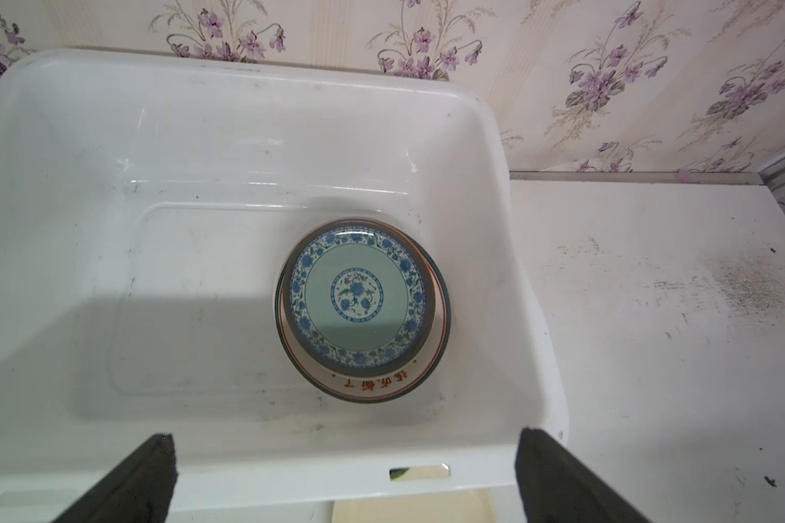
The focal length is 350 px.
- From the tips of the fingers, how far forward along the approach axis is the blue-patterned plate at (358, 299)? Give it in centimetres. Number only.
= 23.9
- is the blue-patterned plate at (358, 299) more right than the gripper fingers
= yes
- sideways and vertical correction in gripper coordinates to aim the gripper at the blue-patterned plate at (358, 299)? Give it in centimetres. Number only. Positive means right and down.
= (1.2, 11.5)
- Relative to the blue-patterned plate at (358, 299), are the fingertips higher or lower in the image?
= lower
